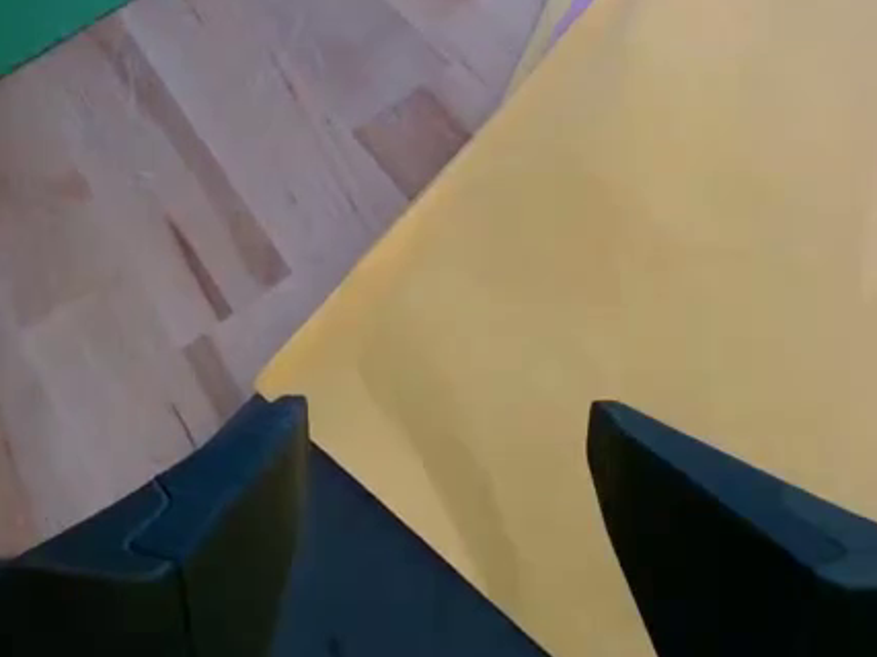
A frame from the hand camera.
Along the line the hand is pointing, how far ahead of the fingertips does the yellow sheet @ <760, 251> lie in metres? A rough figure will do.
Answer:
approximately 0.08 metres
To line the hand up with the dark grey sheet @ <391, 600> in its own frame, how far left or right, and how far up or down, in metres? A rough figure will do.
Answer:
left: 0.01 metres, down: 0.07 metres
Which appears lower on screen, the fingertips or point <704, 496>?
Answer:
point <704, 496>
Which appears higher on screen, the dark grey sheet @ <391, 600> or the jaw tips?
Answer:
the jaw tips
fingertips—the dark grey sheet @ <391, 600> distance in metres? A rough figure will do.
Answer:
approximately 0.08 metres
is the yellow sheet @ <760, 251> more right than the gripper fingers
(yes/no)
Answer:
yes
